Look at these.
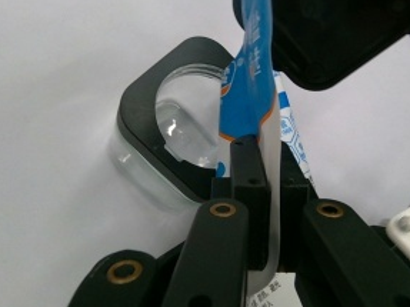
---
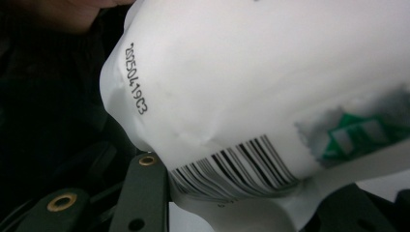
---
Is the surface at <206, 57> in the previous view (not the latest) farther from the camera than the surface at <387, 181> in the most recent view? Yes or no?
yes
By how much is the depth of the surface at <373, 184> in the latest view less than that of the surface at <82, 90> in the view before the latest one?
107 mm
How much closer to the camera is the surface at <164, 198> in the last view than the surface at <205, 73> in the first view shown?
110 mm
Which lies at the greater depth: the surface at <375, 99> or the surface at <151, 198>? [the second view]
the surface at <151, 198>
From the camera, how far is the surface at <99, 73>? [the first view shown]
230 mm
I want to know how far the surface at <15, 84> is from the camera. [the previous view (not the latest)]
209 mm
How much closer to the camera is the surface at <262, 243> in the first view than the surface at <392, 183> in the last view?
33 mm
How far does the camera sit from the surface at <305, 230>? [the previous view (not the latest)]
73 mm
